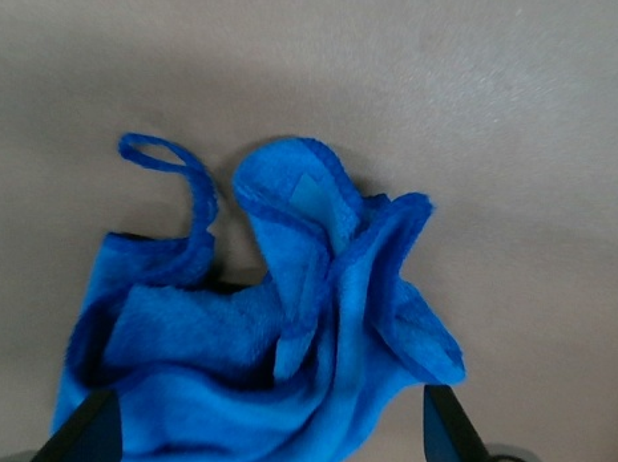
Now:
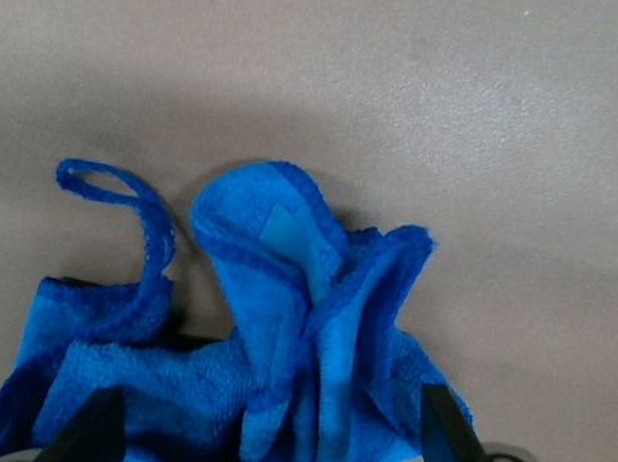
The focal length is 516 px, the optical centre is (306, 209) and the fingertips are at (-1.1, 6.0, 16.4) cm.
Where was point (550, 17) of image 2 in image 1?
[540, 16]
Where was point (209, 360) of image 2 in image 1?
[248, 299]
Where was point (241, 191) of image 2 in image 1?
[274, 163]
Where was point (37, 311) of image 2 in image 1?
[103, 260]
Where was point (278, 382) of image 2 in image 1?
[307, 315]
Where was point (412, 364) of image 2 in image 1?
[413, 308]
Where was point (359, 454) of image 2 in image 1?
[367, 380]
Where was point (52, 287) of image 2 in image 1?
[116, 240]
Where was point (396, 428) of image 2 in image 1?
[399, 356]
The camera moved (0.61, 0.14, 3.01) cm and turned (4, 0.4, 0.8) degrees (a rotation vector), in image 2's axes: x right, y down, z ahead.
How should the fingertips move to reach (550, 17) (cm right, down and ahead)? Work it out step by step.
Match in image 1: (540, 16)
Lens distortion: small
Corrected for the turn = (540, 16) rotated by (-4, -0.4, -0.8) degrees = (528, 53)
Disparity in y = 53 - 17 = 36 px
Pixels from centre = 53 - 209 = -156 px
Depth = (focal length * move down - pixels from centre * move ahead) / disparity = (516 * 0.14 - (-156) * 3.01) / 36 = (72.24 - (-469.56)) / 36 = 541.8 / 36 = 15.0 cm
Right of the camera = (x - centre x) * depth / focal length = (550 - 306) * 15.0 / 516 = 7.1 cm
Down from the camera = (y - centre y) * depth / focal length = (17 - 209) * 15.0 / 516 = -5.6 cm
Offset = (right, down, depth) - fingertips = (7.1, -5.6, 15.0) - (-1.1, 6.0, 16.4) = (8.2, -11.6, -1.4) cm
Between the fingers? no
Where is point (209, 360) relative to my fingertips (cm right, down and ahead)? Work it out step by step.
Match in image 1: (248, 299)
Lens distortion: small
Corrected for the turn = (248, 299) rotated by (-4, -0.4, -0.8) degrees = (245, 338)
Disparity in x = 245 - 209 = 36 px
Pixels from centre = 245 - 306 = -61 px
Depth = (focal length * move right - pixels from centre * move ahead) / disparity = (516 * 0.61 - (-61) * 3.01) / 36 = (314.76 - (-183.61)) / 36 = 498.37 / 36 = 13.8 cm
Right of the camera = (x - centre x) * depth / focal length = (209 - 306) * 13.8 / 516 = -2.6 cm
Down from the camera = (y - centre y) * depth / focal length = (360 - 209) * 13.8 / 516 = 4.0 cm
Offset = (right, down, depth) - fingertips = (-2.6, 4.0, 13.8) - (-1.1, 6.0, 16.4) = (-1.5, -2.0, -2.6) cm
Between the fingers? no
